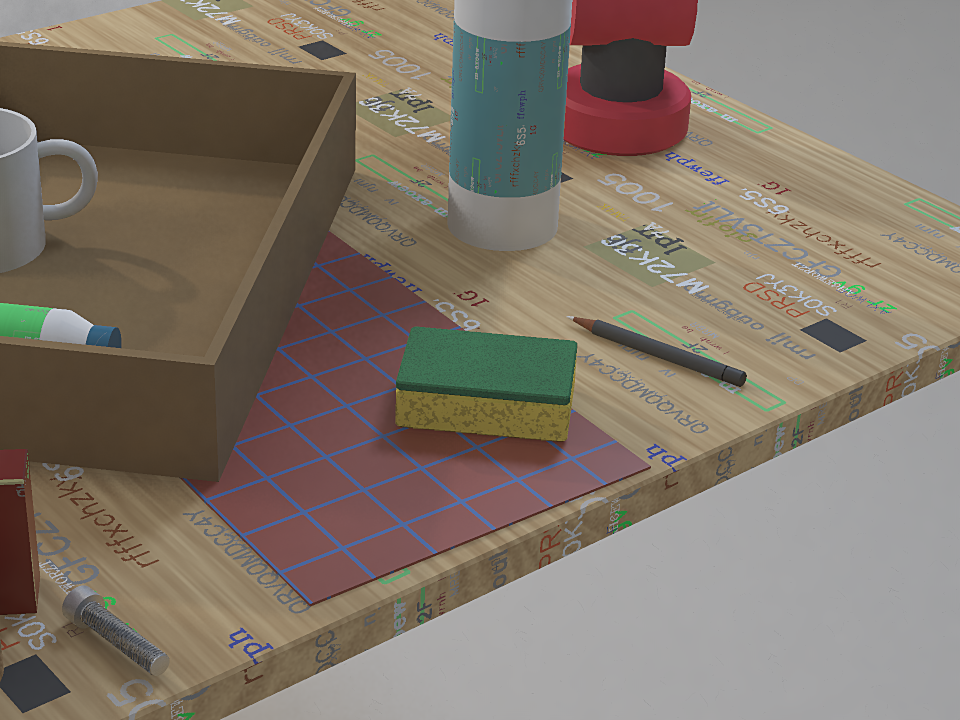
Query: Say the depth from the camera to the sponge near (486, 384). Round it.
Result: About 112 cm
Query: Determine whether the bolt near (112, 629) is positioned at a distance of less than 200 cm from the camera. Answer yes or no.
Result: Yes
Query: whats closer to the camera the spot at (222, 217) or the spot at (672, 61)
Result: The spot at (222, 217)
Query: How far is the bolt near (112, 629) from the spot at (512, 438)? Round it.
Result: About 28 cm
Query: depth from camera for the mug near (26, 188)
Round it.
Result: About 125 cm
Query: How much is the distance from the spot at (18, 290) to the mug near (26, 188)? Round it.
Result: About 7 cm
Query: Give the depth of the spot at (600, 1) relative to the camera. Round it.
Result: About 141 cm
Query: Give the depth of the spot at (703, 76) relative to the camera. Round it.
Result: About 363 cm
